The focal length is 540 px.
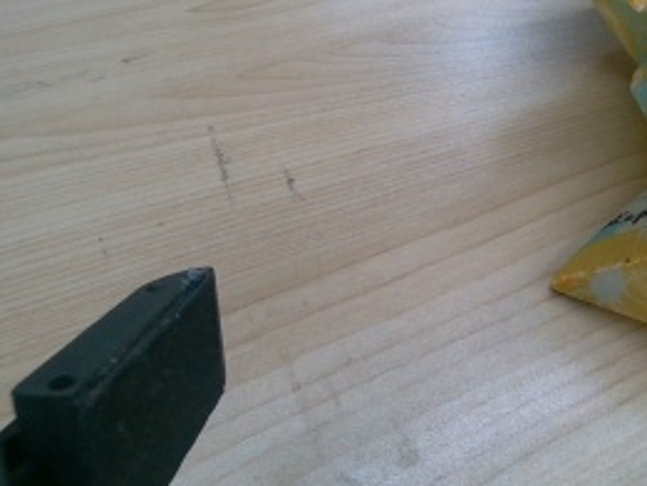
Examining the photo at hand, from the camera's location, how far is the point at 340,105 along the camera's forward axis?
0.715 ft

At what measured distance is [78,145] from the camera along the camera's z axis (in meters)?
0.215

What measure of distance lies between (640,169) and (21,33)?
26.9 cm

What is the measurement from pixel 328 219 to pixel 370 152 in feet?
0.114

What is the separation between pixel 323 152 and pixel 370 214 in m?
0.034

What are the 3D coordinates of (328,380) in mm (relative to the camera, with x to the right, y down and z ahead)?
(2, 38, 150)

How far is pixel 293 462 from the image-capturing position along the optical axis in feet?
0.453

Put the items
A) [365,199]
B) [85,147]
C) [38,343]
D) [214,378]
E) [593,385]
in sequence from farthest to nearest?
[85,147]
[365,199]
[38,343]
[593,385]
[214,378]

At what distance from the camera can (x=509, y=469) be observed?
130 mm

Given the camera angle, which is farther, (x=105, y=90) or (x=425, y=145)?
(x=105, y=90)

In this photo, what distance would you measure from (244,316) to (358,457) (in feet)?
0.178

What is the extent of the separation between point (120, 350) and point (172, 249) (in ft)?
0.373

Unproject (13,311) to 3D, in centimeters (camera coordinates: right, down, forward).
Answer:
(-9.1, 2.1, 17.4)

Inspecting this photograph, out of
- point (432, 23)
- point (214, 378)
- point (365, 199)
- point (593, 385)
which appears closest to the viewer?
point (214, 378)

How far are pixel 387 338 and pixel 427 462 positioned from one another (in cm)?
3.7

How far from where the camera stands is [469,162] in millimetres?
194

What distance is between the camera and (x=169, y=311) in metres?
0.083

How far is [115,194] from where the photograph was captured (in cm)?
19.9

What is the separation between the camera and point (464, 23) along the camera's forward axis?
0.245 m

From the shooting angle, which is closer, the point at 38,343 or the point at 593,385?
the point at 593,385

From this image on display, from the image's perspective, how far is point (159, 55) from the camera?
0.245m

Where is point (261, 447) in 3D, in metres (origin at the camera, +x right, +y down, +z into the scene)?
(-0.016, 0.053, 0.141)

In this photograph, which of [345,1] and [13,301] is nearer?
[13,301]
